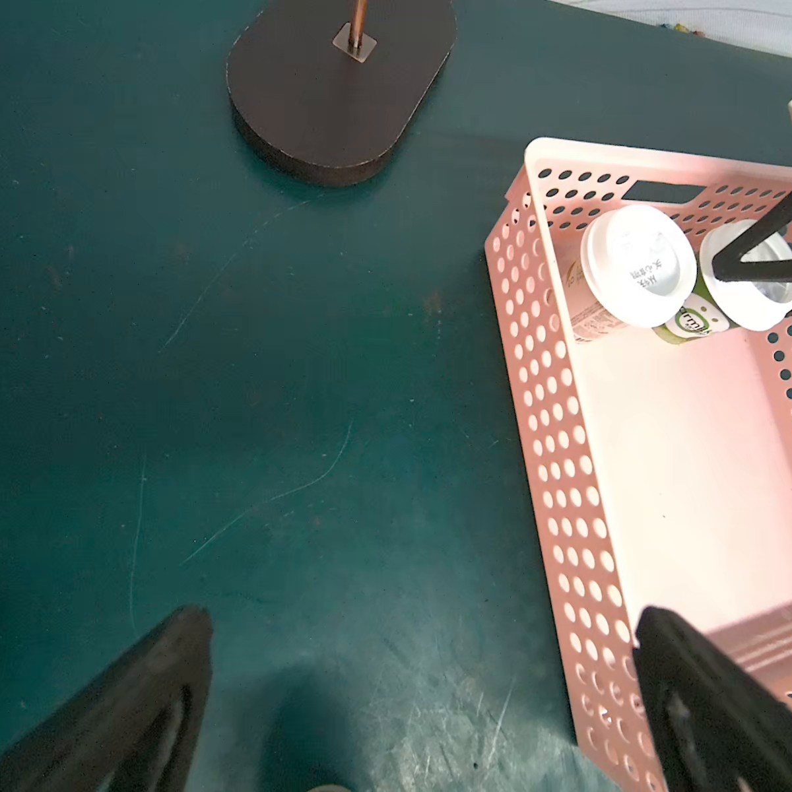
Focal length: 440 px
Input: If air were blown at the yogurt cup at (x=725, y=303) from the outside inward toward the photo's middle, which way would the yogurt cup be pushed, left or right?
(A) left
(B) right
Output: (A) left
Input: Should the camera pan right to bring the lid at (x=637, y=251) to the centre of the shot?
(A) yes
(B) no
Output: (A) yes
